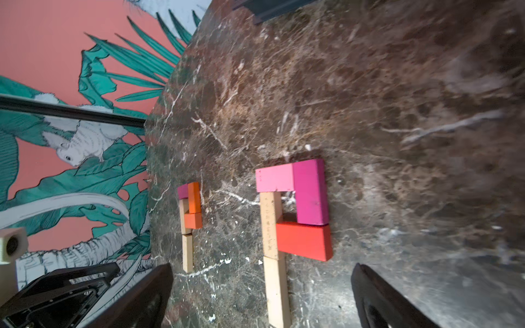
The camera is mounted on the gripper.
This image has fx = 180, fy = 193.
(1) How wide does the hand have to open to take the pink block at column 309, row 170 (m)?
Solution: 0.032 m
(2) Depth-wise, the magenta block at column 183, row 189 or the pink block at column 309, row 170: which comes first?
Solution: The pink block
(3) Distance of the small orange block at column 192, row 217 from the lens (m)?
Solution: 0.393 m
